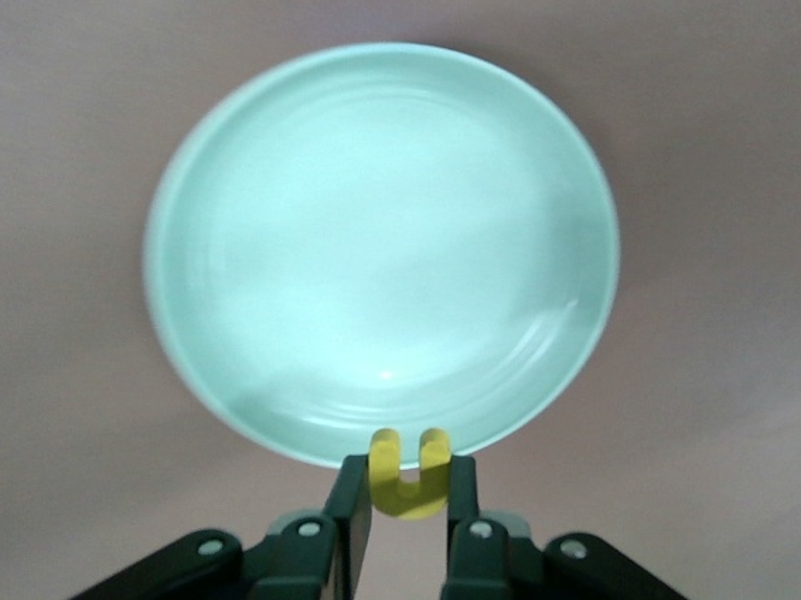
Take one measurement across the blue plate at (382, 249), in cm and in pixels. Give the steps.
Actual size ≈ 19.6 cm
Edges: (145, 255), (617, 255)
Apparent size = 617 - 145 = 472 px
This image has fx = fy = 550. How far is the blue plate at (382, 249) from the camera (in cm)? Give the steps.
Distance from the camera = focal length * actual size / apparent size = 550 * 19.6 / 472 = 22.8 cm
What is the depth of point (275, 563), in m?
0.107
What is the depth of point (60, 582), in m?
0.306
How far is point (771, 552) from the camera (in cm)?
41.3
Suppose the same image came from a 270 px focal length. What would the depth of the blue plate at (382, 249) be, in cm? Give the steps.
Distance from the camera = focal length * actual size / apparent size = 270 * 19.6 / 472 = 11.2 cm
